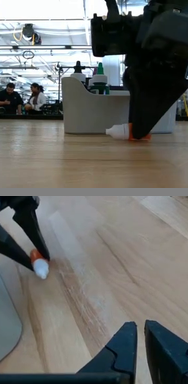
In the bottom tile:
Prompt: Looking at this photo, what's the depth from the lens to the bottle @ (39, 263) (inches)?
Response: 10.6

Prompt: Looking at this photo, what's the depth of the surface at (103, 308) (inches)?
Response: 8.2

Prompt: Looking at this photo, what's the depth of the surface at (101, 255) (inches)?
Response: 9.8

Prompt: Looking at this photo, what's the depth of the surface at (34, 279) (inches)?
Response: 11.0

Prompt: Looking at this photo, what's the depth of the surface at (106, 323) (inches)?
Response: 7.8

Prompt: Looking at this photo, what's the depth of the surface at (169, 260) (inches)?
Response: 7.9

